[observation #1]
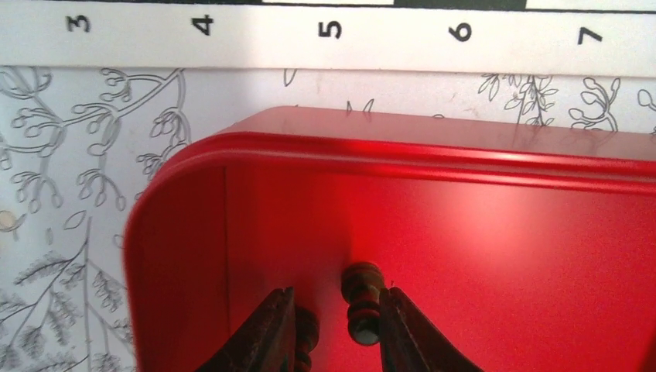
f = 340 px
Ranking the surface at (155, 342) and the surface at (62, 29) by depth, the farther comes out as the surface at (62, 29).
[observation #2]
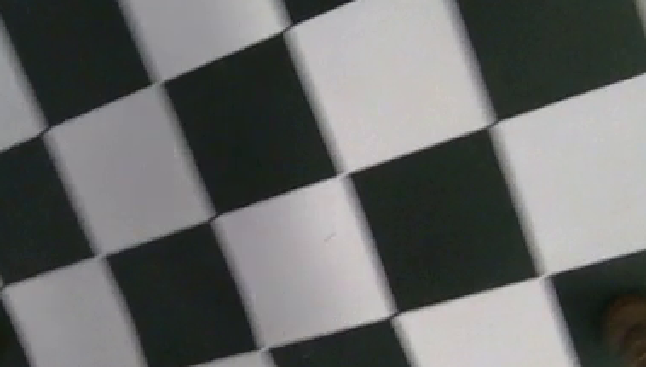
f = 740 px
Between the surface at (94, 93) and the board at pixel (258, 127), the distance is 1.8 inches.
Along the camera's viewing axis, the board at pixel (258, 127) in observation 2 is 7.2 inches out.
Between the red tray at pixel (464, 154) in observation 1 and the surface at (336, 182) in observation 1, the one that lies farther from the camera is the surface at (336, 182) in observation 1.
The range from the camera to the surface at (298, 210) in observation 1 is 4.4 inches.
